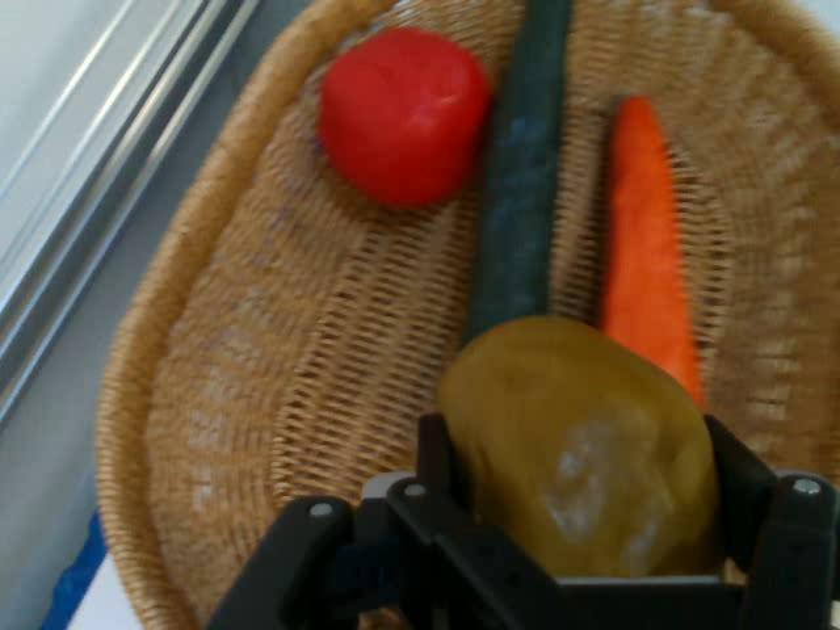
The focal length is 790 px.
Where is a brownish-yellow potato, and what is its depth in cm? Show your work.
Pixel: (584, 452)
Endpoints: (462, 459), (709, 437)
Size in the image = sqrt((709 - 462)**2 + (459 - 437)**2) = 248 px
Real size ~ 4.9 cm
Distance = focal length * real size / size in the image = 790 * 4.9 / 248 = 15.6 cm
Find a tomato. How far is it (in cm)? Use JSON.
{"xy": [400, 116], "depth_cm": 33.9}
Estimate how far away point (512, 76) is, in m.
0.347
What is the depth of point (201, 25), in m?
0.536
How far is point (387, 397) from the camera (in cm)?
36.1
